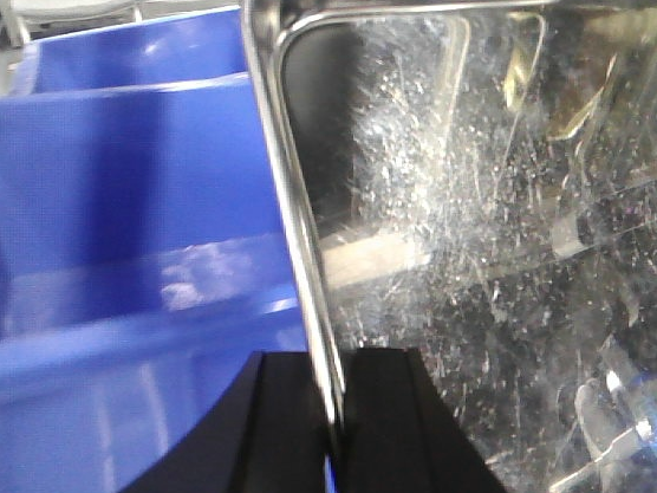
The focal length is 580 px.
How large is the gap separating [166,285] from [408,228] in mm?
428

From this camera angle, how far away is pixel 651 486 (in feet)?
0.640

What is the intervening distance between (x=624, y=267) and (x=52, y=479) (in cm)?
25.7

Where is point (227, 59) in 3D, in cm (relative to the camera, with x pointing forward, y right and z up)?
(80.3, -14.1, 26.1)

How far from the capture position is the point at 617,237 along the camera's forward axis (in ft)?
0.689

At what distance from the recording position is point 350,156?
182mm

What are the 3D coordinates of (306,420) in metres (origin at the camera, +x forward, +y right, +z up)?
(0.096, -0.004, -0.028)

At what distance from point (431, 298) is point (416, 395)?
3.27 inches

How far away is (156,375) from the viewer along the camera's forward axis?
0.261 meters

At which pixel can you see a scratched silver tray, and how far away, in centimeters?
(516,233), 19.7 centimeters

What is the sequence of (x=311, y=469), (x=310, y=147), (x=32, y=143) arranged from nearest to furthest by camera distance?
1. (x=311, y=469)
2. (x=310, y=147)
3. (x=32, y=143)

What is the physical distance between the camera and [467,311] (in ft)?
0.603

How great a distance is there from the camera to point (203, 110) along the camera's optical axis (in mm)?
536

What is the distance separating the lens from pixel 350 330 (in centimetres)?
17.0

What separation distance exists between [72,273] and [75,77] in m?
0.267

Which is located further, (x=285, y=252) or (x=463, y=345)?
(x=285, y=252)

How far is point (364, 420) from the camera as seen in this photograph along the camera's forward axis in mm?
93

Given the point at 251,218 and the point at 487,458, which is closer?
the point at 487,458
